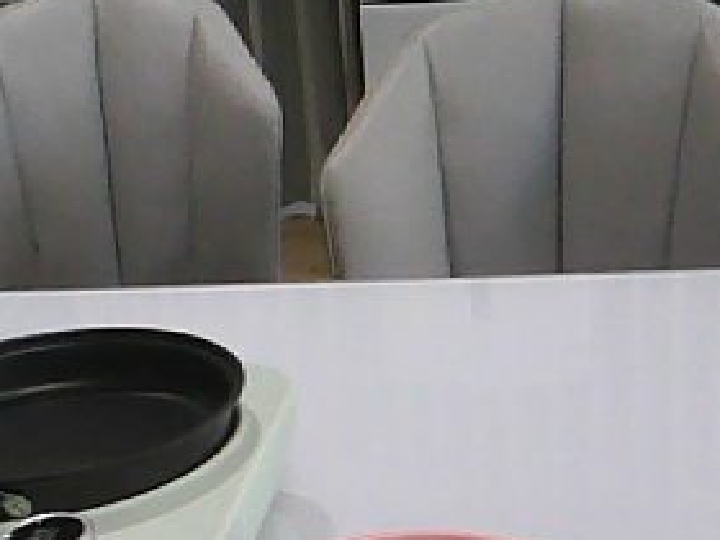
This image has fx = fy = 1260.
Pixel (623,78) is more remote from the camera than pixel (559,451) by 0.70 meters.
Pixel (554,21) and pixel (42,122) sit about 0.78 meters from each other.
Pixel (243,294) lies at roughly 0.92 meters from the camera.
From where the picture was taken, pixel (469,371) is about 0.74 meters away.
The actual distance between pixel (243,294) and pixel (623,78) is close to 0.58 meters.
The depth of pixel (42,122) is 1.80 meters.
The Euclidean distance from pixel (559,451) to pixel (523,199) measures 0.75 meters.
From where the picture was taken, pixel (523,199) is about 1.36 meters away.
